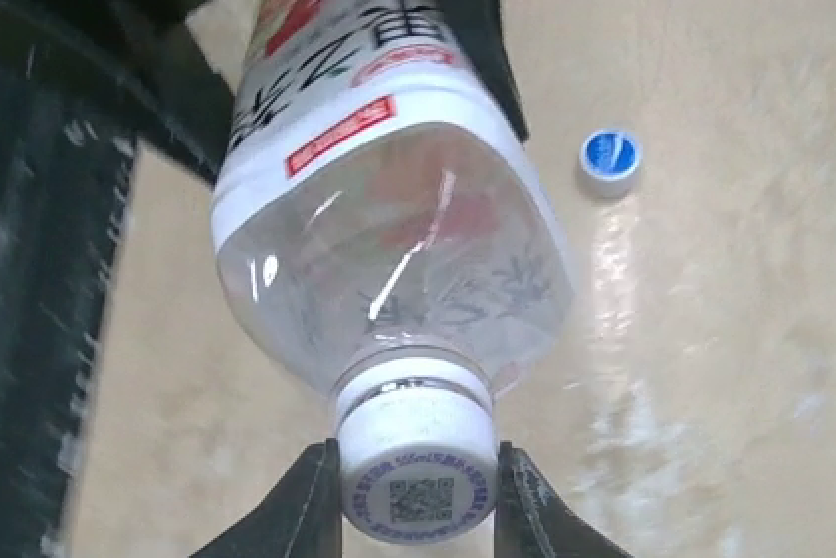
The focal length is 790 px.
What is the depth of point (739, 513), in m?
0.349
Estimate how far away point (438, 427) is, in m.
0.136
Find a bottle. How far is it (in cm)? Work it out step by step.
Position in the image: (387, 238)
Endpoints: (242, 324), (528, 163)
Size in pixels = sqrt((528 - 242)^2 + (324 - 163)^2) = 328 px
True size ≈ 7.0 cm
Depth = focal length * true size / size in pixels = 790 * 7.0 / 328 = 16.9 cm
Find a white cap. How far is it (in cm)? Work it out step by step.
Position in the image: (415, 413)
Endpoints: (417, 357), (417, 543)
Size in pixels = 543 - 357 = 186 px
True size ≈ 3.4 cm
Depth = focal length * true size / size in pixels = 790 * 3.4 / 186 = 14.4 cm
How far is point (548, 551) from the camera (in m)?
0.091
